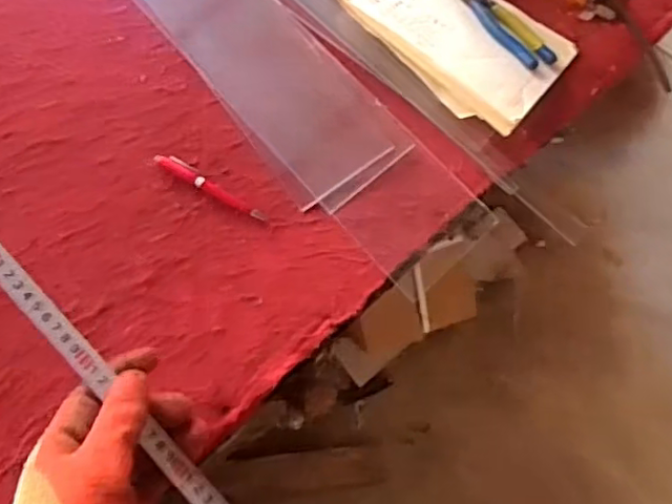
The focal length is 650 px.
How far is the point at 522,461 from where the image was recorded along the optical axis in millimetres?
1444

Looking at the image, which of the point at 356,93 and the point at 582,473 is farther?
the point at 582,473

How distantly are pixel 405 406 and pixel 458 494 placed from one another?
19.4 centimetres

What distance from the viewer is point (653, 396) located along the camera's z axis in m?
1.48

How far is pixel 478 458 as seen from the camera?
1451 millimetres

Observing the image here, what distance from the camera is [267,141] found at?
2.372 feet

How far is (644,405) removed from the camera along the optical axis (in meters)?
1.48

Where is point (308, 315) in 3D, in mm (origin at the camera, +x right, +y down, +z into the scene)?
(-27, 57, 657)

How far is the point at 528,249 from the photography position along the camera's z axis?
153.2cm

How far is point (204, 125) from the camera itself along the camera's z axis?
2.384ft

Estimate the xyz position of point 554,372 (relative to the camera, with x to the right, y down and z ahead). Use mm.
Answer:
(481, 252, 1489)

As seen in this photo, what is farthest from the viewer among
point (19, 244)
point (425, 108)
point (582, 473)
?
point (582, 473)

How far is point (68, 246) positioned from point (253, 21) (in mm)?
330

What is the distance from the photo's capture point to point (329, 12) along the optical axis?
2.480 ft

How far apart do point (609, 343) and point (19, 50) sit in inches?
51.61

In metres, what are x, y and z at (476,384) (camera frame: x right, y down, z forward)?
(0.305, 0.276, 1.479)

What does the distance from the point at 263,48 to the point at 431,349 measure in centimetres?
90.8

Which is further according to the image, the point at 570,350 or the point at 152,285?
the point at 570,350

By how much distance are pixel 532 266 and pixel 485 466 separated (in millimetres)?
440

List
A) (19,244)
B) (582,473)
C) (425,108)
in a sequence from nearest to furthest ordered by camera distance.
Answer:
(19,244), (425,108), (582,473)

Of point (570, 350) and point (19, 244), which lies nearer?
point (19, 244)

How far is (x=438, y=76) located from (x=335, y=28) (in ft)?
0.46

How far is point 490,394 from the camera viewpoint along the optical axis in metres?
1.48
